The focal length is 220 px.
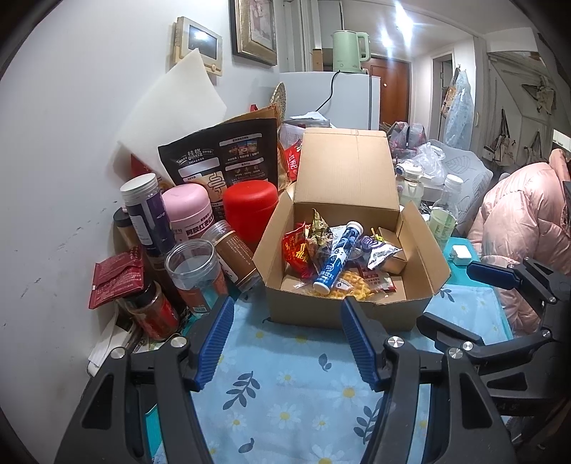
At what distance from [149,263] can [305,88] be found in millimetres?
1021

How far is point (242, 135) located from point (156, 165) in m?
0.182

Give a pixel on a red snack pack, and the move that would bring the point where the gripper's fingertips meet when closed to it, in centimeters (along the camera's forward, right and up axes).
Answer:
[296, 255], offset (26.0, 2.1, 1.0)

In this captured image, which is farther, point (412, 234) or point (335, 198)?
point (335, 198)

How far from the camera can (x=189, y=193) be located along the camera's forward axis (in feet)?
1.197

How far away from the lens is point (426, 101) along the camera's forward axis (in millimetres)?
2218

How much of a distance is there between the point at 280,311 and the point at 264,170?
0.292m

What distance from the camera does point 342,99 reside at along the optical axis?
87.7 centimetres

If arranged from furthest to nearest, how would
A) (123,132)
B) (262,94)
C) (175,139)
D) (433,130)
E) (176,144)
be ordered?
1. (433,130)
2. (262,94)
3. (175,139)
4. (176,144)
5. (123,132)

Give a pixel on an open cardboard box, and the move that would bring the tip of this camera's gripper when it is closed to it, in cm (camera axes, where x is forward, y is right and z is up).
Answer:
(306, 311), offset (16.0, 3.1, -6.0)

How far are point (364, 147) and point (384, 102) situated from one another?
11.811ft

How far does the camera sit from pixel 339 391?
0.763 feet

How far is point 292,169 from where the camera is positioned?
0.587 metres

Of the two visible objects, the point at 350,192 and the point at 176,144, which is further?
the point at 350,192

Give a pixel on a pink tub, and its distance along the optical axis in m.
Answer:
[187,213], 0.353 m

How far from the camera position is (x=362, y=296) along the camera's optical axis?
32.4 cm

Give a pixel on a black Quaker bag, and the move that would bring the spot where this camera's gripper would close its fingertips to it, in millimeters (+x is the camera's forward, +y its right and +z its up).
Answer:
[221,153], offset (267, -125, 210)

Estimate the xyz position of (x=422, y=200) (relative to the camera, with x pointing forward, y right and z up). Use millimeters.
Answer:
(662, 496, 147)

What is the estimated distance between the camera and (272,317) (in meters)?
0.323

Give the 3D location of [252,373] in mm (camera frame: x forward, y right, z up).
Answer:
(261, -43, -181)

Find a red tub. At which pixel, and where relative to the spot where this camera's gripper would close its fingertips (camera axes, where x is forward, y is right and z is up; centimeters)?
(249, 207), offset (22.3, -5.6, 9.2)

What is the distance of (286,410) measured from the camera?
216 mm
